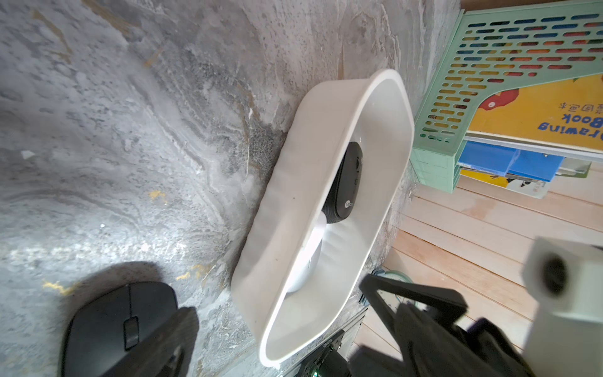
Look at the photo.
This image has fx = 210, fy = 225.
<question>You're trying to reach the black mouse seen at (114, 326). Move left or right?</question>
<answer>Left.</answer>
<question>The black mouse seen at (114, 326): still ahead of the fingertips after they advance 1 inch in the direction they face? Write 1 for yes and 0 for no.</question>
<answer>0</answer>
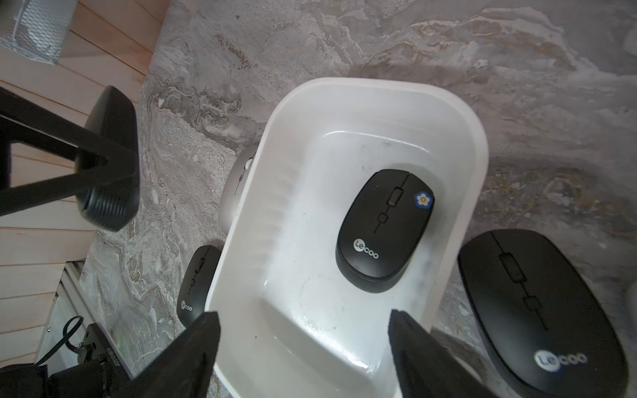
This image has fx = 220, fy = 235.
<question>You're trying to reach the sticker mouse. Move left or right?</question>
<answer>Right.</answer>
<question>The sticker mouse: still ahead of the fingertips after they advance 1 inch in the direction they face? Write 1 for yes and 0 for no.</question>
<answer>1</answer>
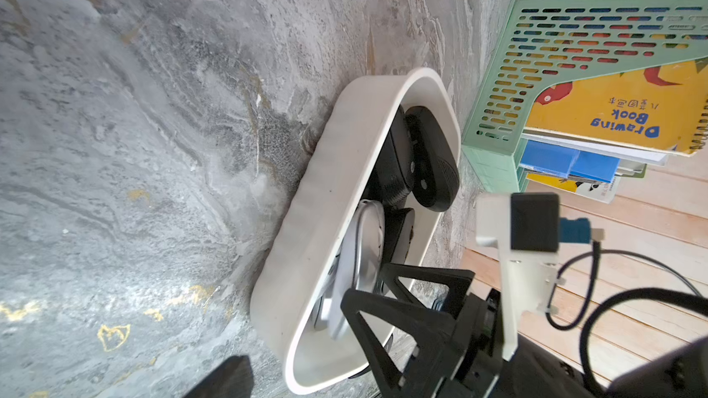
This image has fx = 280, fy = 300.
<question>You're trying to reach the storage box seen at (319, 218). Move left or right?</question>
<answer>Left.</answer>
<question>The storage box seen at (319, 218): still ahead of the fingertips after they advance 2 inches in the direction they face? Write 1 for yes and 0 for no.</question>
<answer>1</answer>
